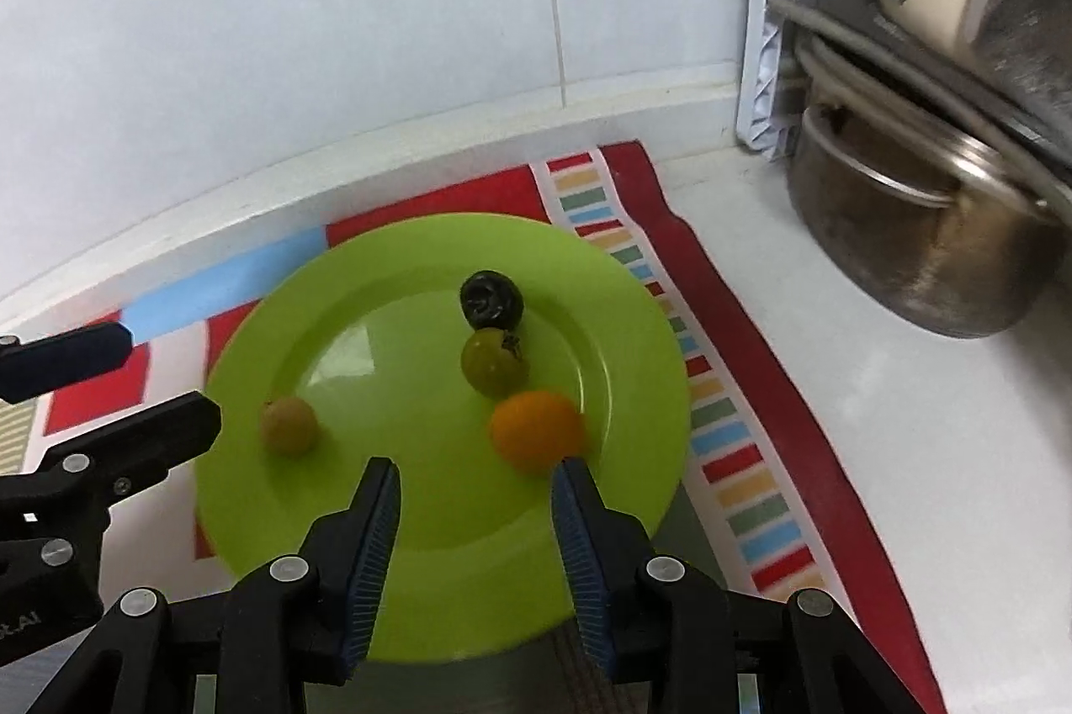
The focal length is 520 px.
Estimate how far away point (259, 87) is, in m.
0.245
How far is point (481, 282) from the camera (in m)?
0.232
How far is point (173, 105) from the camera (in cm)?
23.5
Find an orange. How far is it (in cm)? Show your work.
Position in the image: (535, 427)
Opposite edges: (498, 452), (577, 408)
Span in the image = sqrt((577 - 498)^2 + (452 - 408)^2) = 90 px
Real span: about 3.4 cm
Distance = focal length * real span / span in the image = 520 * 3.4 / 90 = 19.6 cm
